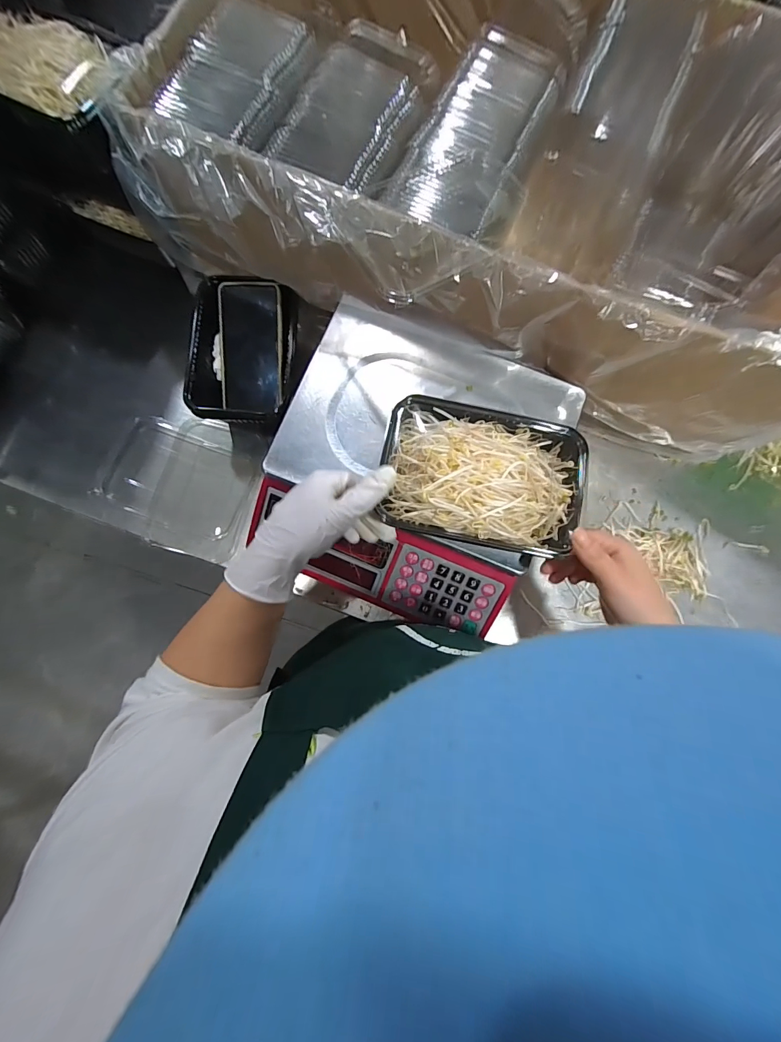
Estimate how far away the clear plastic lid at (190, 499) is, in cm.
50.5
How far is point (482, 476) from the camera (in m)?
0.33
